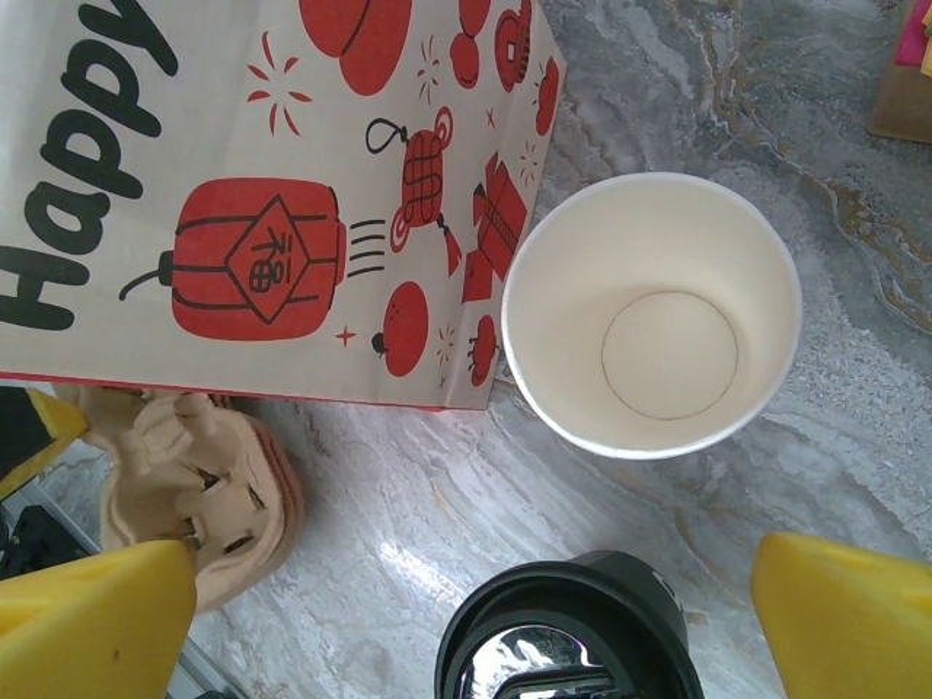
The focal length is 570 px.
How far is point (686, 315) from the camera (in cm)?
26.6
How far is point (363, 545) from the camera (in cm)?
34.7
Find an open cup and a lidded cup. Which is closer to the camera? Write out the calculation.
Open cup: pixel (651, 312), depth ~ 27.3 cm
Lidded cup: pixel (568, 641), depth ~ 17.1 cm
Comparison: 17.1 < 27.3
Closer: lidded cup
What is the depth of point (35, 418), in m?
0.309
